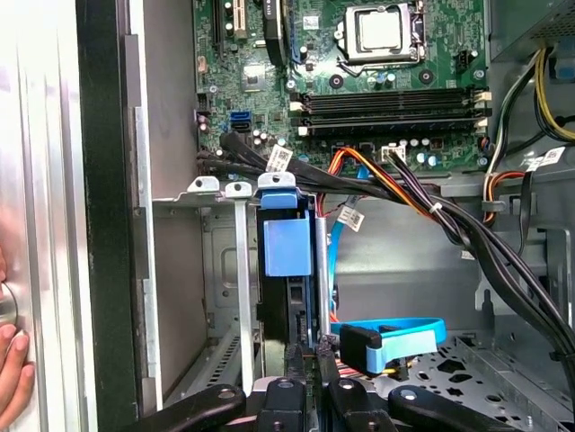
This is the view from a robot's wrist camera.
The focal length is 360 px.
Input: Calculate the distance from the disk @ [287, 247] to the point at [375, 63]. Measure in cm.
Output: My estimate is 20.9cm.
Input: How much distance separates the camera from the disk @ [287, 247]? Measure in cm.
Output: I'd say 16.4cm.
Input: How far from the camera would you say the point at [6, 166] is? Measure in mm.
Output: It's about 335mm away.
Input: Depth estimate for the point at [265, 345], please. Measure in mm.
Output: I'd say 170mm.
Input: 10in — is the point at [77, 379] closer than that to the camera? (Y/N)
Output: N
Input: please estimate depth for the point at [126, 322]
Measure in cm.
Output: The camera is 15.1cm from the point at [126, 322].
